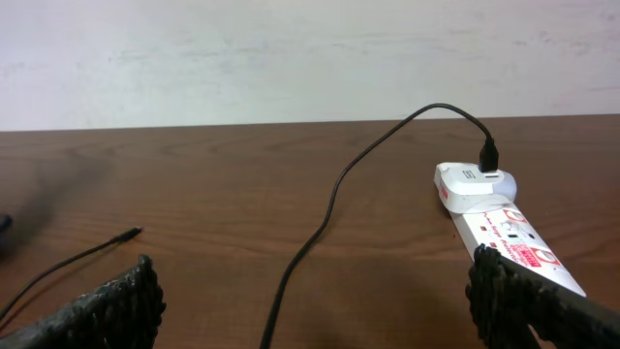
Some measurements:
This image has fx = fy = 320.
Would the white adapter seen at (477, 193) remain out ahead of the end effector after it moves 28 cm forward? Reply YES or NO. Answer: NO
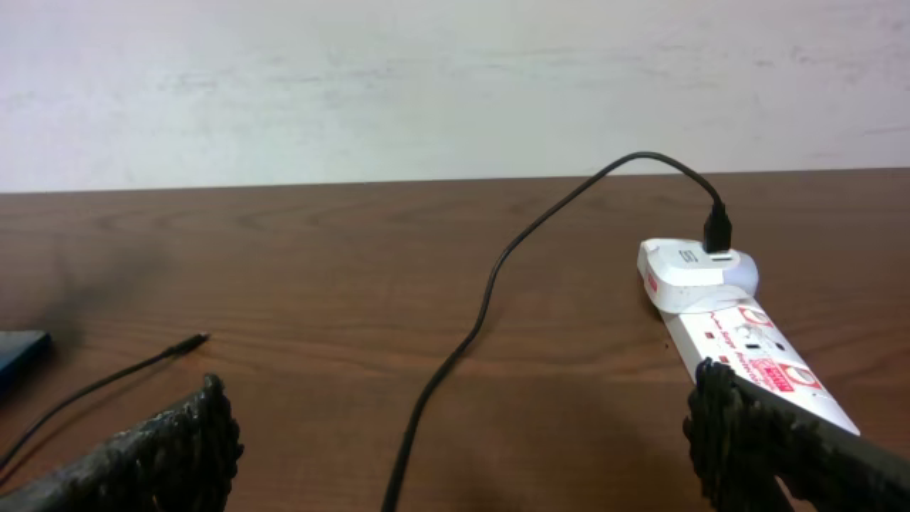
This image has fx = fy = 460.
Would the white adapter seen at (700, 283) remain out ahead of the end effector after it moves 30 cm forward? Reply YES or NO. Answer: NO
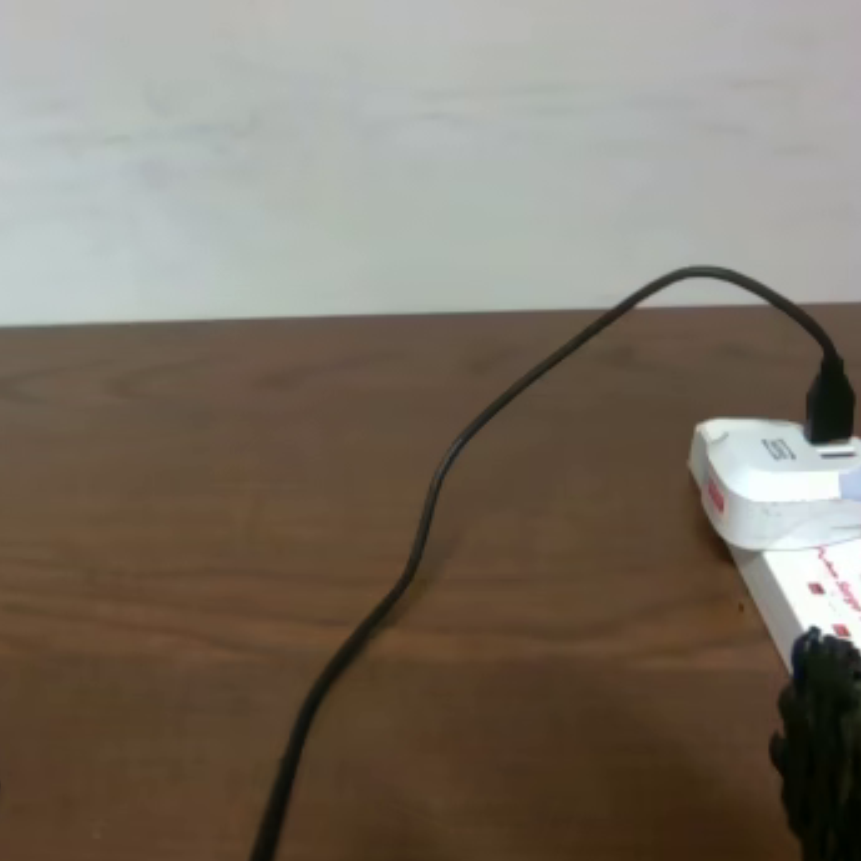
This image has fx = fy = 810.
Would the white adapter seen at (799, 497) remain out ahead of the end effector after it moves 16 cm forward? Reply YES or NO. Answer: YES
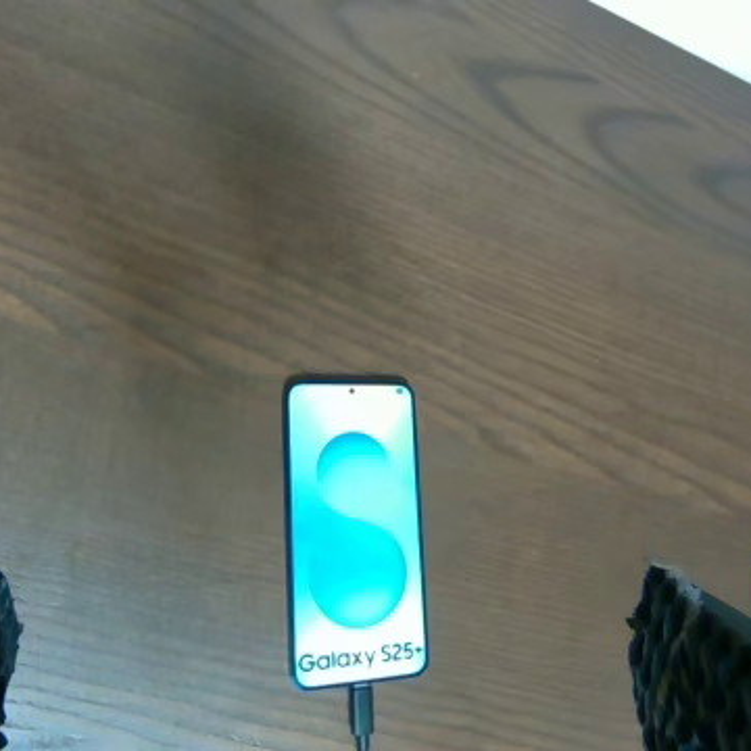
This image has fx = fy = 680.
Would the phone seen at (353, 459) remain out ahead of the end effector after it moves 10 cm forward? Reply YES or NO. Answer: YES
